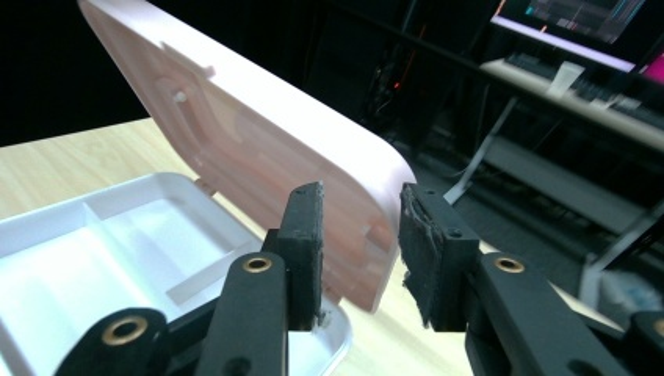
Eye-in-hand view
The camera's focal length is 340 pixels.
How far does pixel x=611, y=263 lie from the point of view of this shot? 5.6 feet
What's the distance to pixel x=25, y=182 from the camera position? 1.3 feet
Which is farther away in this picture, pixel x=534, y=144 or pixel x=465, y=135? pixel x=465, y=135
Quick sanity check: pixel x=436, y=129 more than 4 feet out from the camera? (Y/N) Y
